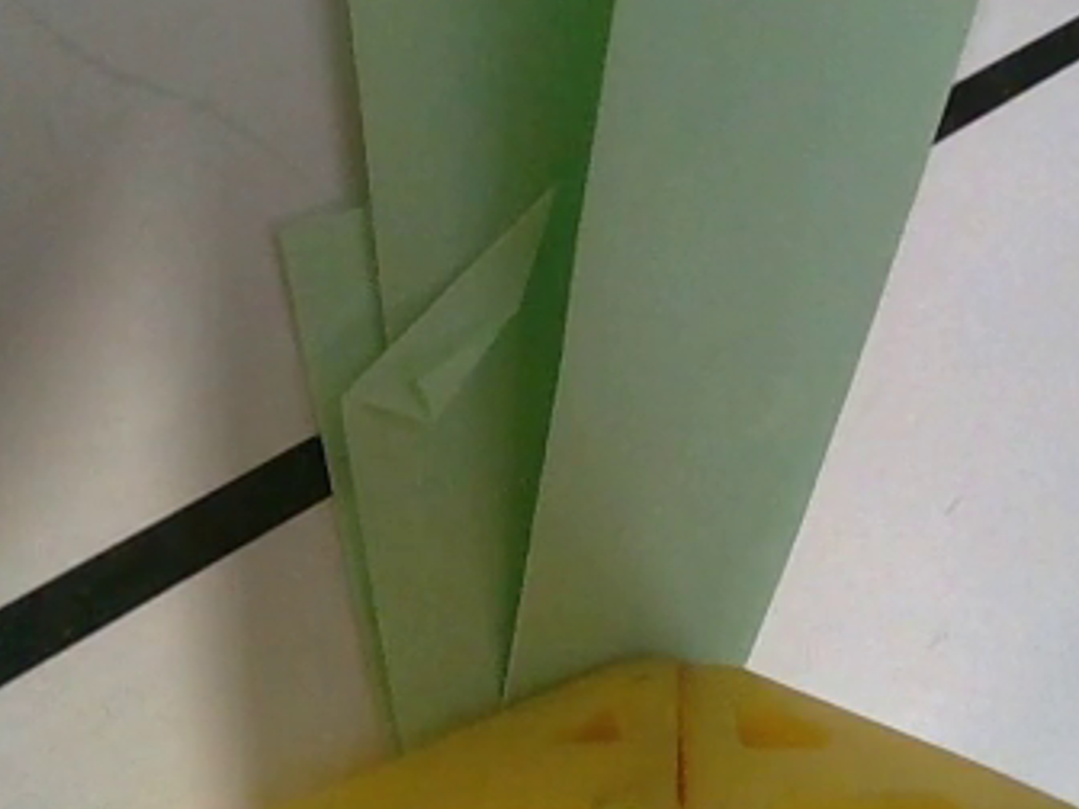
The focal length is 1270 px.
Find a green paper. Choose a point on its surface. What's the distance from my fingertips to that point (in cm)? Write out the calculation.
Where the fingertips would meet: at (662, 729), depth ≈ 9.4 cm
Green paper: at (438, 434), depth ≈ 7.8 cm
Ahead = object depth - fingertip depth = 7.8 - 9.4 = -1.6 cm
Right of the fingertips ≈ -1.4 cm
Down from the fingertips ≈ -2.4 cm
Straight-line distance = sqrt(ahead^2 + right^2 + down^2) = sqrt((-1.6)^2 + (-1.4)^2 + (-2.4)^2) = 3.2 cm
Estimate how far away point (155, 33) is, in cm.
6.5
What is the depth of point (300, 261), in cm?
7.2
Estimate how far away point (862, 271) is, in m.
0.101
